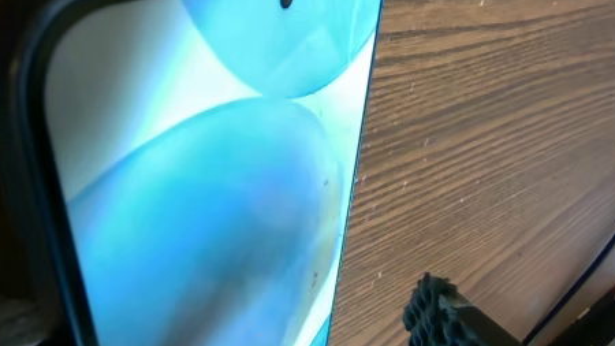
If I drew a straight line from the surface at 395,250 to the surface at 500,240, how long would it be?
85 mm
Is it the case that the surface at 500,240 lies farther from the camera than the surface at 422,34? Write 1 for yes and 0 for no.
1
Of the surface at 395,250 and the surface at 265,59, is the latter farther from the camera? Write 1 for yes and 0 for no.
0
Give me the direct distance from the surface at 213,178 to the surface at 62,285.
27 mm
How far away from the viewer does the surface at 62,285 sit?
61 mm
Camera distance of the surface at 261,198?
83 mm
